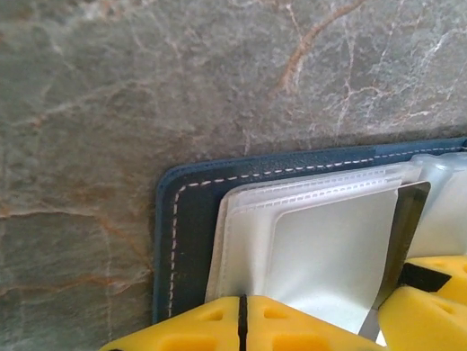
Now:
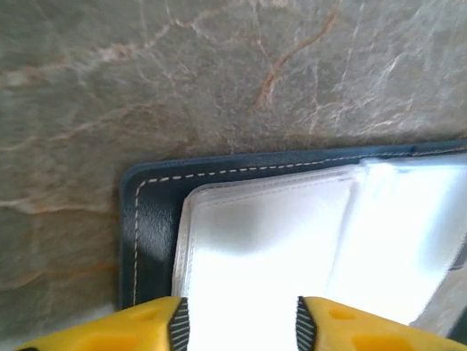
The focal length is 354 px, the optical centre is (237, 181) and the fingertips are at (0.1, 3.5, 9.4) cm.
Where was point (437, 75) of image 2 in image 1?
out of view
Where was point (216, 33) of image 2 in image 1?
out of view
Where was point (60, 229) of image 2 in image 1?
[32, 237]
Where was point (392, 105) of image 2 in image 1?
[432, 93]
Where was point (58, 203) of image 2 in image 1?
[29, 206]
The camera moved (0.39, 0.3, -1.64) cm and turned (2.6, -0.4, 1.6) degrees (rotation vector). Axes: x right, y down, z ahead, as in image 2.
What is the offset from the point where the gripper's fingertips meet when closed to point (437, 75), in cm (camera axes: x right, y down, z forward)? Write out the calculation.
Same point in image 1: out of view, so can't triangulate
Depth ≈ 12.2 cm
Right of the camera = (x - centre x) * depth / focal length = (437 - 237) * 12.2 / 354 = 6.9 cm
Down from the camera = (y - centre y) * depth / focal length = (75 - 181) * 12.2 / 354 = -3.7 cm
Offset = (right, down, depth) - fingertips = (6.9, -3.7, 12.2) - (0.1, 3.5, 9.4) = (6.8, -7.2, 2.8) cm
Between the fingers? no
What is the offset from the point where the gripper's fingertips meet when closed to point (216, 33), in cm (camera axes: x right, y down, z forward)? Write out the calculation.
Same point in image 1: out of view, so can't triangulate
Depth ≈ 7.6 cm
Right of the camera = (x - centre x) * depth / focal length = (216 - 237) * 7.6 / 354 = -0.5 cm
Down from the camera = (y - centre y) * depth / focal length = (33 - 181) * 7.6 / 354 = -3.2 cm
Offset = (right, down, depth) - fingertips = (-0.5, -3.2, 7.6) - (0.1, 3.5, 9.4) = (-0.6, -6.7, -1.8) cm
Between the fingers? no
